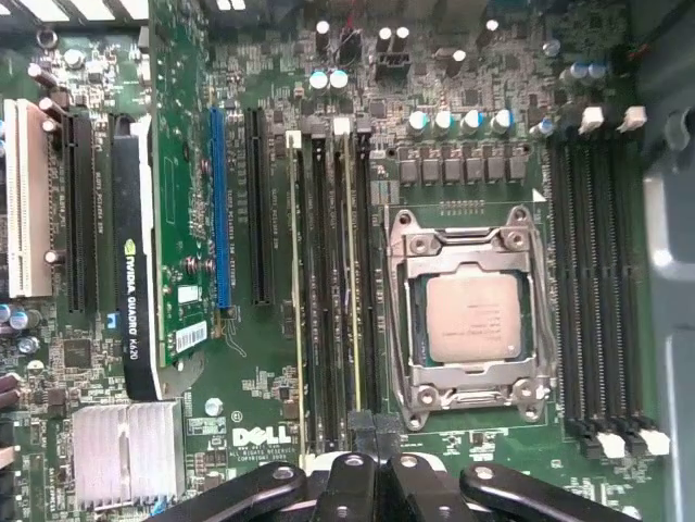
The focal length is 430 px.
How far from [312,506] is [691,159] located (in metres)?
0.211

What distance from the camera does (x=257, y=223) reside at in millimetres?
198

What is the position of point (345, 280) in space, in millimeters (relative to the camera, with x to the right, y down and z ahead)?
(0, 6, 200)

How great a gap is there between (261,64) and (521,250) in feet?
0.497

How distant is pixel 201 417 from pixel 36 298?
93 mm

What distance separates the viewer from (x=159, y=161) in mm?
132

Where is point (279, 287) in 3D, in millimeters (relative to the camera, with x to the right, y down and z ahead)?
(-31, 9, 201)

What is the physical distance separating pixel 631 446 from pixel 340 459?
151 millimetres

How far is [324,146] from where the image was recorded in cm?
19.1

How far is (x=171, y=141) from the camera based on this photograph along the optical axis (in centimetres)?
14.1

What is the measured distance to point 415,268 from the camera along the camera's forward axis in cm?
19.8

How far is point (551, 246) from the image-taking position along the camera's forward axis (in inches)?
8.18

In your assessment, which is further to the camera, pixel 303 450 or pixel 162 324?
pixel 303 450

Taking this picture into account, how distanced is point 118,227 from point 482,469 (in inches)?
4.84

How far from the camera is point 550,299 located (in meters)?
0.206

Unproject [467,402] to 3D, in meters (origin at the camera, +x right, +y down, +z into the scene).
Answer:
(0.056, 0.063, 0.198)

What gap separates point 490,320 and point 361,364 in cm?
6.3

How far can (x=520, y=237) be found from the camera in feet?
0.657

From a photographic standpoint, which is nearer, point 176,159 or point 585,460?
point 176,159

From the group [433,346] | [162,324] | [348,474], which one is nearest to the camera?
[348,474]

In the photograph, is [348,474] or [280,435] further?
[280,435]

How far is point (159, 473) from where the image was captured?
18.6 centimetres

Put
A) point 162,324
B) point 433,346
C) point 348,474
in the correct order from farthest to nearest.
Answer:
point 433,346 > point 162,324 > point 348,474
